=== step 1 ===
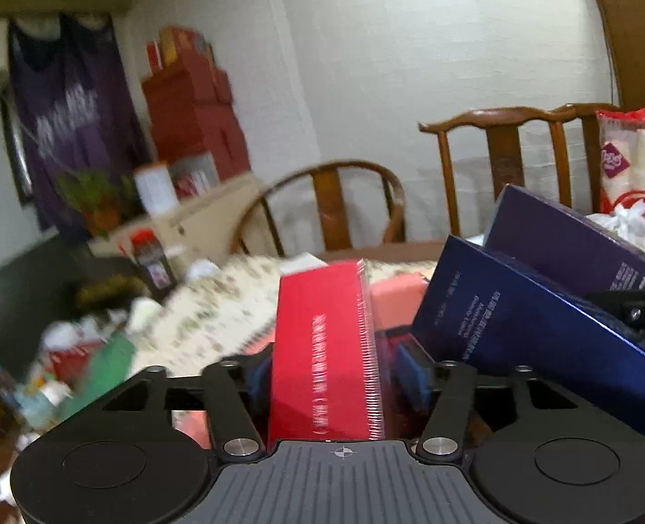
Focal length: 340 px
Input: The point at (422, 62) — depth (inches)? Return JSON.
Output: {"value_in": 43.5}
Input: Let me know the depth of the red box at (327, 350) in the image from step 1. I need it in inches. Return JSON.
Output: {"value_in": 4.4}
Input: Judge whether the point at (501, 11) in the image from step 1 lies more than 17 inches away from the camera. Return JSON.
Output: {"value": true}
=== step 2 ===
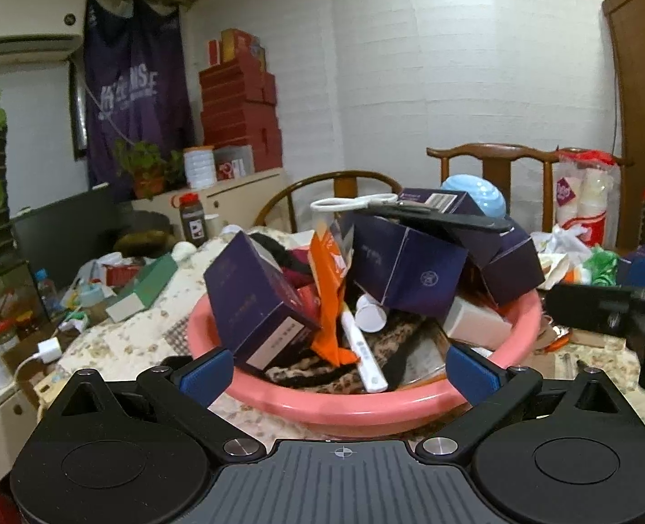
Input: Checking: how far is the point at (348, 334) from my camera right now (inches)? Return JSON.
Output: {"value_in": 10.1}
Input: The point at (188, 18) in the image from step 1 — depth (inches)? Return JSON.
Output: {"value_in": 48.8}
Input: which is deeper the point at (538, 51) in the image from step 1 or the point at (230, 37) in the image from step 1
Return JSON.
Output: {"value": "point at (230, 37) in the image from step 1"}
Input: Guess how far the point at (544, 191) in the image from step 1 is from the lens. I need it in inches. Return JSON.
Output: {"value_in": 46.1}
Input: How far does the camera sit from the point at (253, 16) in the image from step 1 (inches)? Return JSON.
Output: {"value_in": 47.2}
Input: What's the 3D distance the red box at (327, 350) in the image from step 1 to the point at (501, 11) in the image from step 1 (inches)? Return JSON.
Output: {"value_in": 57.8}
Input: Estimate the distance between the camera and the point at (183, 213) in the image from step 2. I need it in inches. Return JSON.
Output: {"value_in": 33.3}
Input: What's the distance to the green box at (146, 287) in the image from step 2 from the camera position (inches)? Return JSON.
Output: {"value_in": 19.3}
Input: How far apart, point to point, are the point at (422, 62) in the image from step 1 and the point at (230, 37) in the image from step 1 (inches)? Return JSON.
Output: {"value_in": 34.1}
